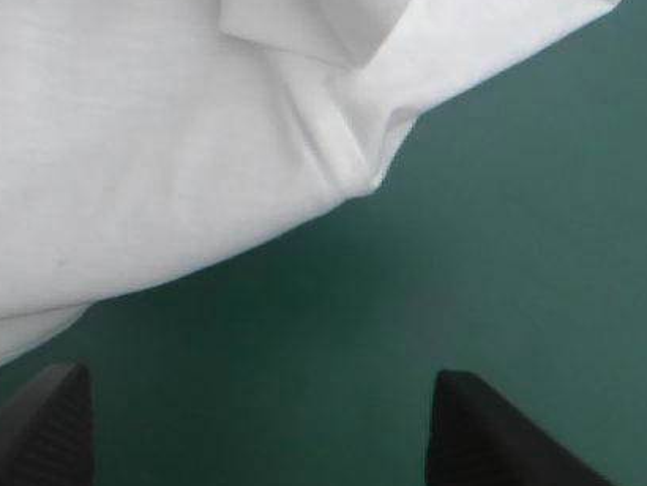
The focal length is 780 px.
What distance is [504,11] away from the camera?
179 millimetres

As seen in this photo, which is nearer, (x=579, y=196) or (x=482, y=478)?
(x=482, y=478)

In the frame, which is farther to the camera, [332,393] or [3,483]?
[332,393]

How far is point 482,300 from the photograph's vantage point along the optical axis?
199 millimetres

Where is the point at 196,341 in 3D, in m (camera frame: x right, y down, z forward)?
(-0.032, 0.025, 0.193)

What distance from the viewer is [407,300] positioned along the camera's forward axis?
197 mm

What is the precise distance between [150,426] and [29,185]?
0.067 metres

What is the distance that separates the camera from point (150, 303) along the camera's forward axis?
0.191m

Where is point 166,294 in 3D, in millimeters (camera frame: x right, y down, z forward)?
(-39, 13, 191)

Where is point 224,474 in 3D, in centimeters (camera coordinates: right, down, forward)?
(-2.5, 5.9, 19.9)

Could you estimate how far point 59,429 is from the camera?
0.332ft

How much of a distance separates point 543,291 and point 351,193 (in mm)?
62

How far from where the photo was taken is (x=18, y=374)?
0.620 ft

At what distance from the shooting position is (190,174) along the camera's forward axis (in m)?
0.170

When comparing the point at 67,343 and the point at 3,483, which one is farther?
the point at 67,343

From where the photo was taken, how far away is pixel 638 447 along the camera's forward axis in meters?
0.208

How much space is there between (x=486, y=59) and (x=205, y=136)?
0.209 feet

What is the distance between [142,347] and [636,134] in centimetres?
13.1

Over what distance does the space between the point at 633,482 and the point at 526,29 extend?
4.61 inches

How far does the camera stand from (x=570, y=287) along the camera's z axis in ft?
0.658

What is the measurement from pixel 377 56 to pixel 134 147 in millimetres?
58
